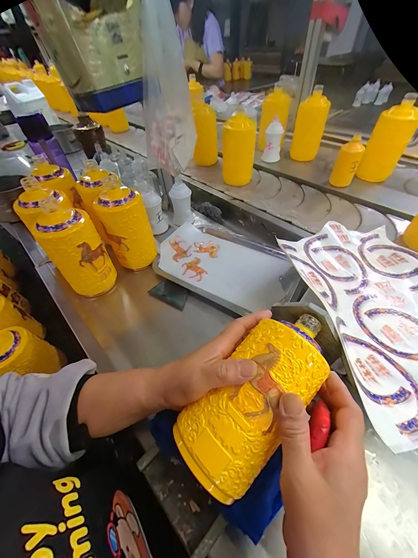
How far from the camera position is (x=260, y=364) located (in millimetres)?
207

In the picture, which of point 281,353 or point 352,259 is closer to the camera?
point 281,353

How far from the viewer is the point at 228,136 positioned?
575 millimetres

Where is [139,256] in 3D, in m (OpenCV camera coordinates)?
(-0.149, -0.047, 0.464)

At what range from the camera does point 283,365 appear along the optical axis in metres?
0.204

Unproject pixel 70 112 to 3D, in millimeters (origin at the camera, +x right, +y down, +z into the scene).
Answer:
(-894, -1074, 1391)

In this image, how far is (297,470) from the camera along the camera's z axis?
0.526 feet

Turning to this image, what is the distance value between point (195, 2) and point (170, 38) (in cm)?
148.9

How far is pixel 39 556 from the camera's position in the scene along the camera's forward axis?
0.147 meters

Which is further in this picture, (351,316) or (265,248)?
(265,248)

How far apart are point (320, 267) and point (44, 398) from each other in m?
0.441

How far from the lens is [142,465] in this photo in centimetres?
23.8

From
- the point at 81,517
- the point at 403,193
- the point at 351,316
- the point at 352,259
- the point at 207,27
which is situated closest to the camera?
the point at 81,517

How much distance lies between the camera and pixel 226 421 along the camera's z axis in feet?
0.621

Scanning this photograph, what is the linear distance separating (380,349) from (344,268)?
0.516ft

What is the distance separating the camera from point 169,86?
408 mm

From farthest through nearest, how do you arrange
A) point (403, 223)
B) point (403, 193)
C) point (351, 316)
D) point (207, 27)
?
point (207, 27), point (403, 193), point (403, 223), point (351, 316)

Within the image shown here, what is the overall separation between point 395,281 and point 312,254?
5.61 inches

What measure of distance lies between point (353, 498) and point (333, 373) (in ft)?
0.315

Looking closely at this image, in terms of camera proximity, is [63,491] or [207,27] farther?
[207,27]

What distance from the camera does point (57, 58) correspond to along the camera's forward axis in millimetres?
396

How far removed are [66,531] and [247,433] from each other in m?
0.160

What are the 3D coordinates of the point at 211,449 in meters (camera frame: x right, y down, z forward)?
(0.002, 0.145, 0.183)
